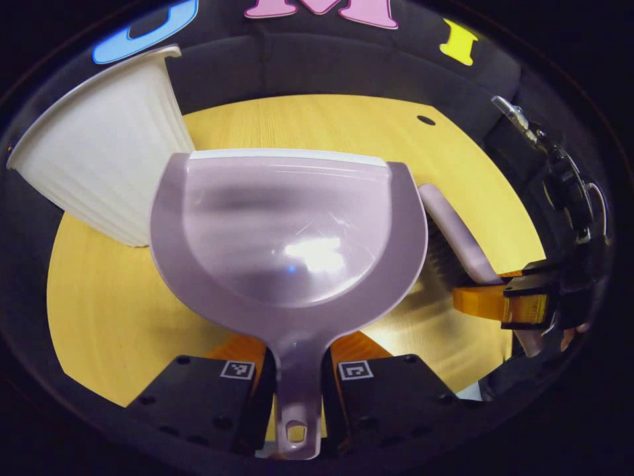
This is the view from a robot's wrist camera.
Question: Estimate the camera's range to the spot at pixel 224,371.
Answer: 63 mm

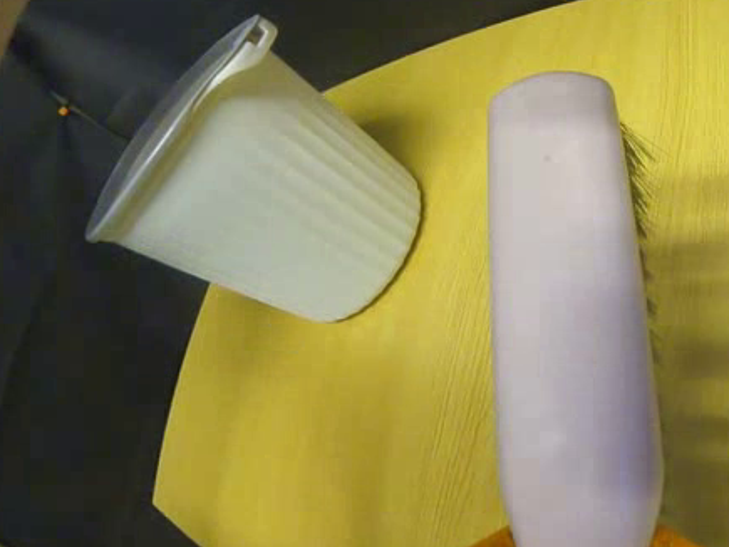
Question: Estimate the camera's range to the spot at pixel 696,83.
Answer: 271 mm

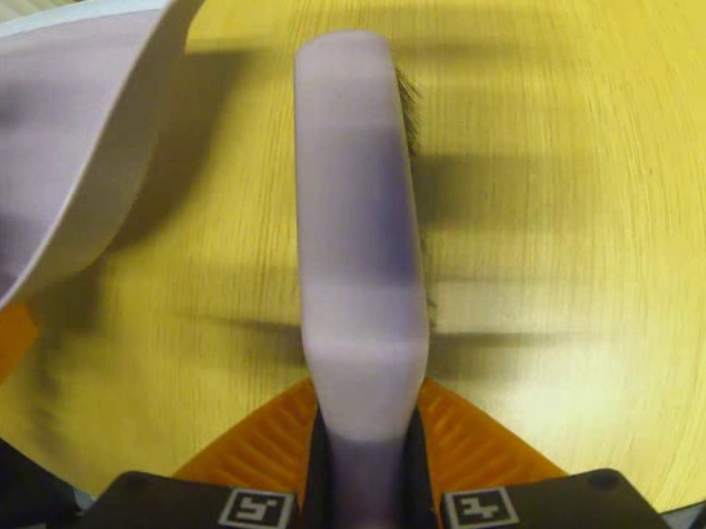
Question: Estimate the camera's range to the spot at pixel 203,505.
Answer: 68 mm

